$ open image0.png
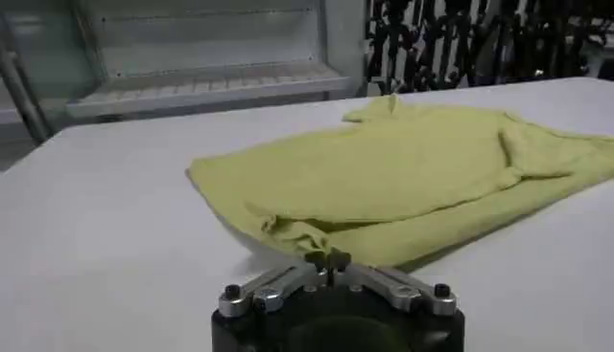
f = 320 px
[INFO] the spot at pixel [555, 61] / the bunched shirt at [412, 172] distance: 1421 millimetres.
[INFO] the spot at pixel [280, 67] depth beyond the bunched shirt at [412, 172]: 921 millimetres.
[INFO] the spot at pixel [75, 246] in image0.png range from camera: 292 millimetres.
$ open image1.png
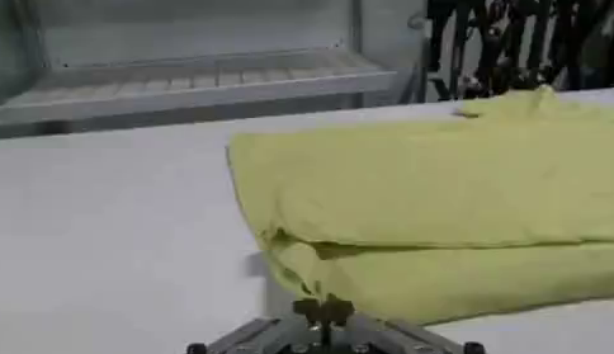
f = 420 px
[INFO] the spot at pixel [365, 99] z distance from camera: 1275 millimetres.
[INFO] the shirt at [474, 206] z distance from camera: 312 millimetres.
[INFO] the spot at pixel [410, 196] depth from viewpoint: 330 millimetres.
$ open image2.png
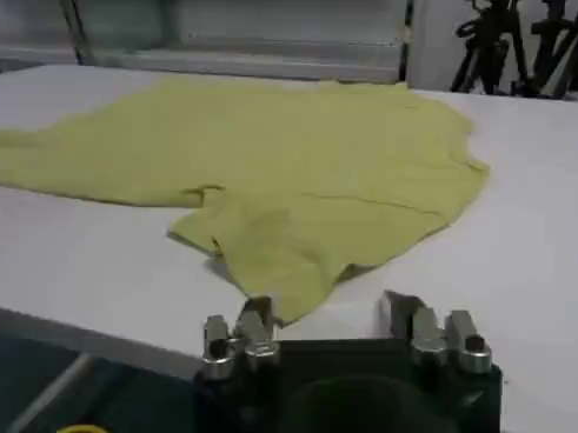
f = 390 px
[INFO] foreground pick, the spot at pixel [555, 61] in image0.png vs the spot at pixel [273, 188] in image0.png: The spot at pixel [273, 188] in image0.png.
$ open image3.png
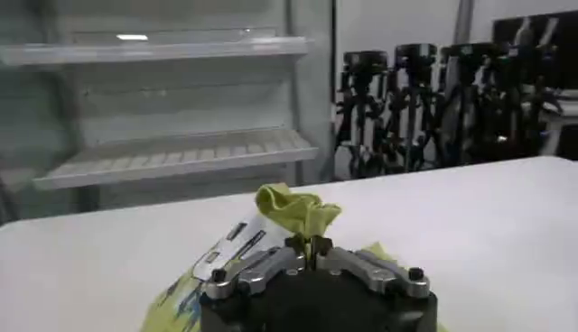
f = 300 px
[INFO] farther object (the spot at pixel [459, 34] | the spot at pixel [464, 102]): The spot at pixel [459, 34].
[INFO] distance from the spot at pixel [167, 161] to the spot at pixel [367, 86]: 803 millimetres.
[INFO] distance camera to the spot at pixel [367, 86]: 1185 millimetres.
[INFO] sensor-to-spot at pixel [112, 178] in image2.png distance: 344 millimetres.
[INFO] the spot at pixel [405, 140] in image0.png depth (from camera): 465 millimetres.
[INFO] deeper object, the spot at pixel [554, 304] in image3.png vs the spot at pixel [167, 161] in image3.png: The spot at pixel [167, 161] in image3.png.
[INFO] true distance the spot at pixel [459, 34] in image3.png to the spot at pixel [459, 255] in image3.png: 1769 millimetres.
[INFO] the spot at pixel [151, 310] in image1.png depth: 224 millimetres.
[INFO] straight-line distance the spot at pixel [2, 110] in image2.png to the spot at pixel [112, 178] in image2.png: 278 millimetres.
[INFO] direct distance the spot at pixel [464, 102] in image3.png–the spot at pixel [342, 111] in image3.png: 550 millimetres.
